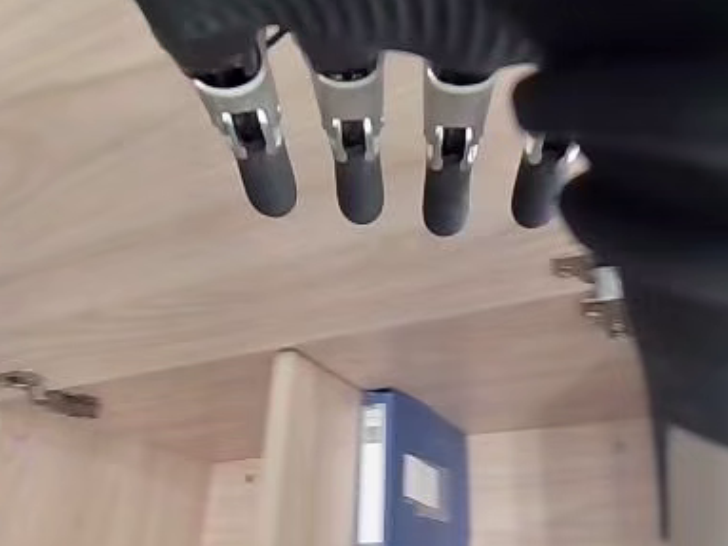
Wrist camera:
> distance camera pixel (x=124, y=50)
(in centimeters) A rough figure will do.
29 centimeters
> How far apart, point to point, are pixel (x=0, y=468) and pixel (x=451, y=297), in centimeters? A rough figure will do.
45 centimeters
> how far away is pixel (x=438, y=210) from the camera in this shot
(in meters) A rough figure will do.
0.21 meters
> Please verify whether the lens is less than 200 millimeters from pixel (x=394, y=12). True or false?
True
